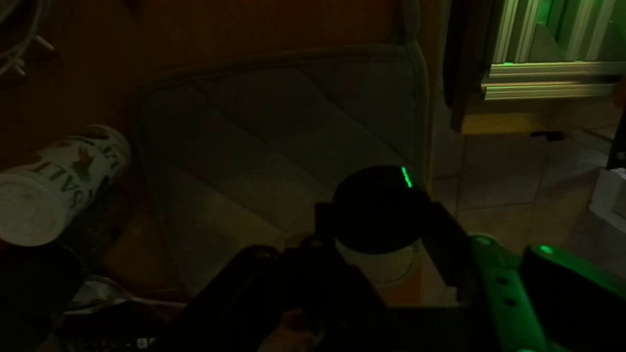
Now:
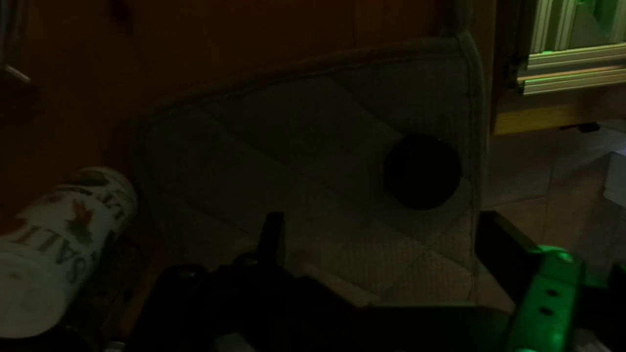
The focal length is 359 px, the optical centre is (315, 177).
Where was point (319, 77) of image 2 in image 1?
[289, 67]
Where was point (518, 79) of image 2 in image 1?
[482, 85]
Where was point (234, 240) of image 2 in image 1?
[211, 198]
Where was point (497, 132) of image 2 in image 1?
[464, 131]
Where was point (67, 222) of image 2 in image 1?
[73, 162]
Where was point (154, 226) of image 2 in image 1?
[144, 179]
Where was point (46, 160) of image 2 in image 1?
[58, 114]
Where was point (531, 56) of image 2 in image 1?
[493, 66]
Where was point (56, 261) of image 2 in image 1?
[61, 189]
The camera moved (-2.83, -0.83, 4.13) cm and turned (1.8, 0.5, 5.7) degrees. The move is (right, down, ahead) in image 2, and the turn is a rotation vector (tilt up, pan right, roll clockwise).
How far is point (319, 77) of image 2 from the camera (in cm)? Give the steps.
Same point in image 1: (289, 67)
Lens distortion: small
With the camera's turn undone = (289, 67) rotated by (-1.8, -0.5, -5.7) degrees = (276, 82)
Disparity in x = 276 - 319 = -43 px
Pixels from centre = 276 - 315 = -39 px
Depth = (focal length * move right - pixels from centre * move ahead) / disparity = (359 * (-2.83) - (-39) * 4.13) / (-43) = (-1015.97 - (-161.07)) / (-43) = -854.9 / (-43) = 19.9 cm
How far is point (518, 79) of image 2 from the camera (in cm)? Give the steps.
Same point in image 1: (482, 85)
Lens distortion: small
With the camera's turn undone = (482, 85) rotated by (-1.8, -0.5, -5.7) degrees = (468, 82)
Disparity in x = 468 - 518 = -50 px
Pixels from centre = 468 - 315 = 153 px
Depth = (focal length * move right - pixels from centre * move ahead) / disparity = (359 * (-2.83) - 153 * 4.13) / (-50) = (-1015.97 - 631.89) / (-50) = -1647.86 / (-50) = 33.0 cm
